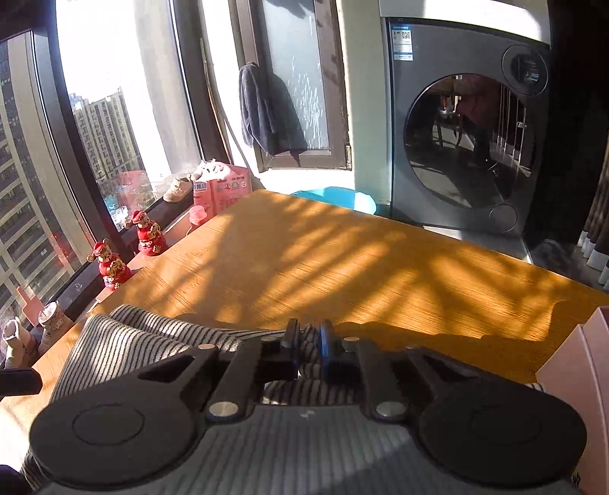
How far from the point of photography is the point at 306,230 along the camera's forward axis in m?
0.275

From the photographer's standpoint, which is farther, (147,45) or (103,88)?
(147,45)

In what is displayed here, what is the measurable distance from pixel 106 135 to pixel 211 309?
1.057 m

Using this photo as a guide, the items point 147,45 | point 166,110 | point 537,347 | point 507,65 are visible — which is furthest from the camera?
point 166,110

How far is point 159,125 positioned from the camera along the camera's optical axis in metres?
1.099

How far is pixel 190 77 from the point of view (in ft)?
3.296

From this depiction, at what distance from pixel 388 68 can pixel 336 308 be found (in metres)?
0.954

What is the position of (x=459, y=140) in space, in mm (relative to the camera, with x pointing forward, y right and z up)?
(852, 547, 425)

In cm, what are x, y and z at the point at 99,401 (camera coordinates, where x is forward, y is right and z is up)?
(4.6, -4.9, -3.3)

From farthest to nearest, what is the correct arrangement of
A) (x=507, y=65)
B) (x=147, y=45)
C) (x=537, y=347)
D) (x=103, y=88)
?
1. (x=147, y=45)
2. (x=103, y=88)
3. (x=507, y=65)
4. (x=537, y=347)

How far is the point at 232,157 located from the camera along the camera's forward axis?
1.264 m

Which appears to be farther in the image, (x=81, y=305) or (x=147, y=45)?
(x=147, y=45)

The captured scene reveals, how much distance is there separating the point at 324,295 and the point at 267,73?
114.8 centimetres

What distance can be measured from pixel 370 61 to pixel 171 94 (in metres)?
0.927

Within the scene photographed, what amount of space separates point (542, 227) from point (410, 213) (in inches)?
24.46

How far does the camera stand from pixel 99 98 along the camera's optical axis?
0.720m

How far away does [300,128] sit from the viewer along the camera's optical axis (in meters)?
1.137

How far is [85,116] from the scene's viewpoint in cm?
63.8

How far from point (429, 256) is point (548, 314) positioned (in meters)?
0.116

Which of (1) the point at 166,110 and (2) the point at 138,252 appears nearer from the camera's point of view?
(2) the point at 138,252

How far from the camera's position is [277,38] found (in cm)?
88.8

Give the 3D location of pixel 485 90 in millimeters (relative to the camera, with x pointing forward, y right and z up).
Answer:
(691, 598, 569)

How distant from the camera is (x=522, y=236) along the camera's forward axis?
3.175ft
